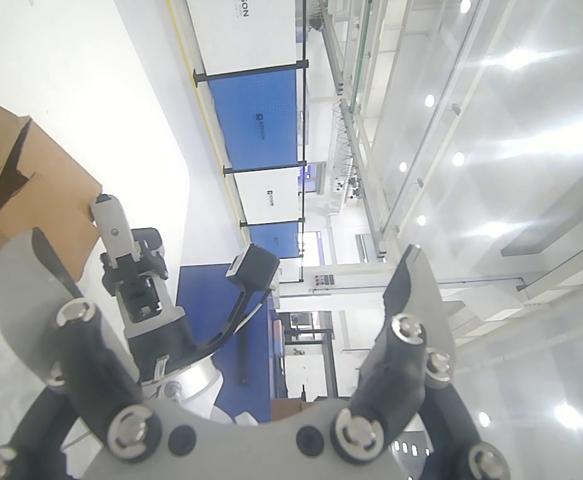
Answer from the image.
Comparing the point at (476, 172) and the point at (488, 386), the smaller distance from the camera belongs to the point at (476, 172).
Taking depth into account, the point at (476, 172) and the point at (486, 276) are 2.05 m apart.
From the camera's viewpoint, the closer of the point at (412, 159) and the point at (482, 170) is the point at (482, 170).
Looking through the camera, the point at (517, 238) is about 5.32 m away.
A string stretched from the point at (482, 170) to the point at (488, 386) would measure 4.20 m.
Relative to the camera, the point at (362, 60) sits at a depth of 5.81 m.
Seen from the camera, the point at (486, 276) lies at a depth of 5.97 m.
